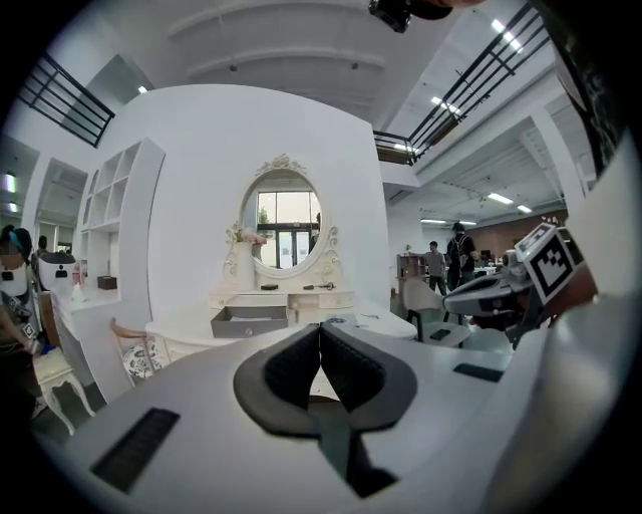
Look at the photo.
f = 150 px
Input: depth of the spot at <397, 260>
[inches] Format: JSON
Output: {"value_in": 149.1}
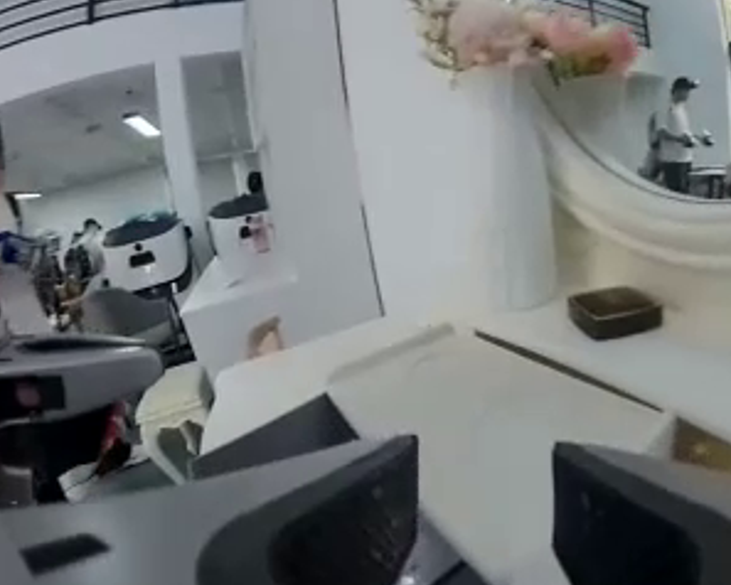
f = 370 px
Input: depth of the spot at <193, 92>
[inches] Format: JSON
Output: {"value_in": 120.6}
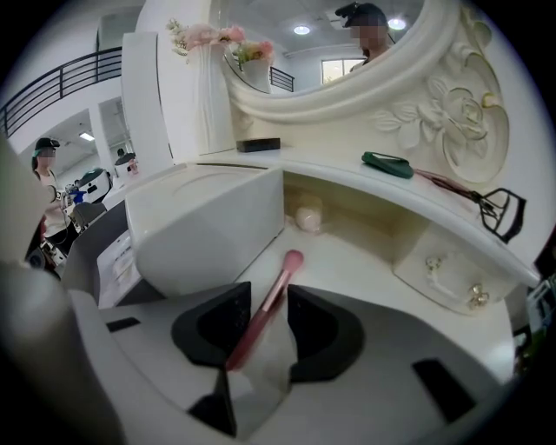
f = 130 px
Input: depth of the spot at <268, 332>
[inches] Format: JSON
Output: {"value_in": 3.2}
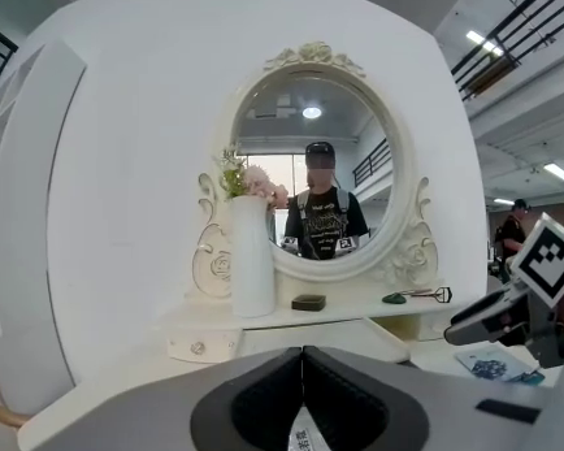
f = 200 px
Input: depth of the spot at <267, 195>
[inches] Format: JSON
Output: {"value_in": 15.8}
